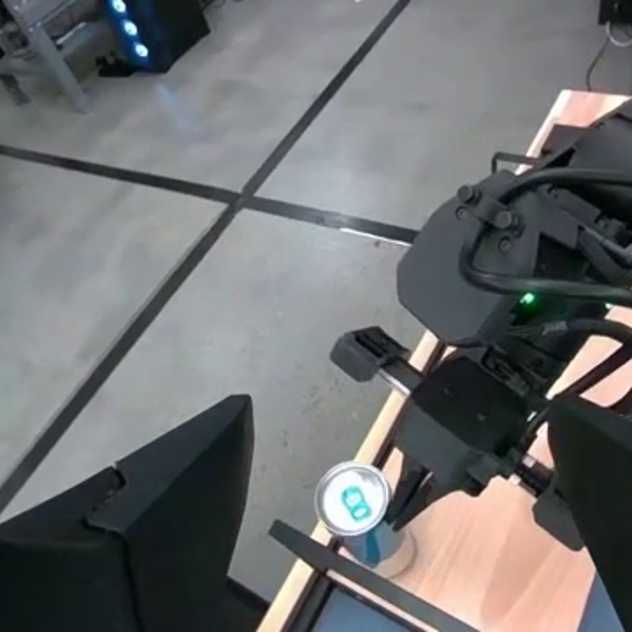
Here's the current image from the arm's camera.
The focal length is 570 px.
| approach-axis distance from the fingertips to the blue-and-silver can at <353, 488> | 23.3 cm |
